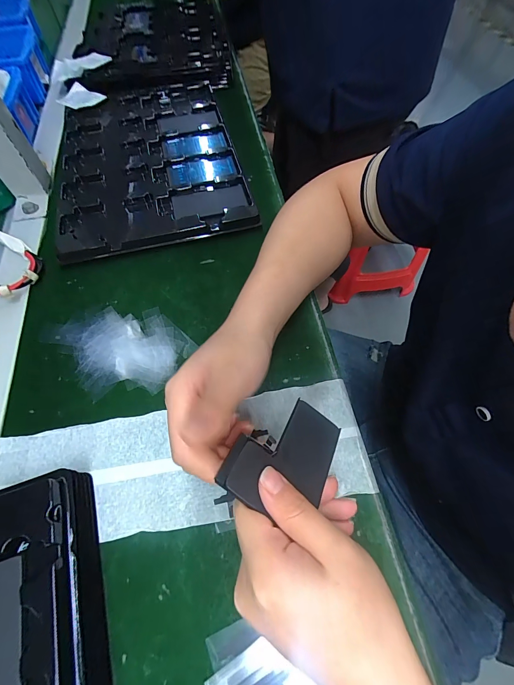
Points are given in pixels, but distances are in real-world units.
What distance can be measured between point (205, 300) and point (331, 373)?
0.482 ft

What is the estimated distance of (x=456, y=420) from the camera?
26.5 centimetres

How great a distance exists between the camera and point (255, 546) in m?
0.15

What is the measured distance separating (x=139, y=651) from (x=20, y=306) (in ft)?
1.02

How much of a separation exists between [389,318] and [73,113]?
1147 millimetres

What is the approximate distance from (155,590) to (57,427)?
5.87 inches

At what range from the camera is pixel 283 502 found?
6.26 inches

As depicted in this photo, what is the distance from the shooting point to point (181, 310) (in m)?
0.32

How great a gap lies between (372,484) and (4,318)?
375 millimetres

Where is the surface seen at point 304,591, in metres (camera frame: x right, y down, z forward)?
(0.020, 0.108, 0.136)

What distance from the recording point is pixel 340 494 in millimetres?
238

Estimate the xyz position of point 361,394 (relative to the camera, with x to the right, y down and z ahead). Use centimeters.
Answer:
(16.4, 8.1, 49.0)

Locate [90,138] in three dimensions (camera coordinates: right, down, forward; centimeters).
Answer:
(-23.5, -28.8, 43.2)

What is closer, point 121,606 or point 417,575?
point 121,606

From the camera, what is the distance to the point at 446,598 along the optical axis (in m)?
0.37

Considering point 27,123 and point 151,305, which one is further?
point 27,123

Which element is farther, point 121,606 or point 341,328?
point 341,328

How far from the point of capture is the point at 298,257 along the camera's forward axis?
26.2cm

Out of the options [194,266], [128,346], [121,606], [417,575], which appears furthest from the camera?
[417,575]

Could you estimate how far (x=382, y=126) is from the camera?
0.51 meters

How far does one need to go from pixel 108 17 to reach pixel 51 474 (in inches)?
28.52

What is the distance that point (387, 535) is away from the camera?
0.23m

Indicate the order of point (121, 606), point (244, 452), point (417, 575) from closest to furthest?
point (244, 452)
point (121, 606)
point (417, 575)
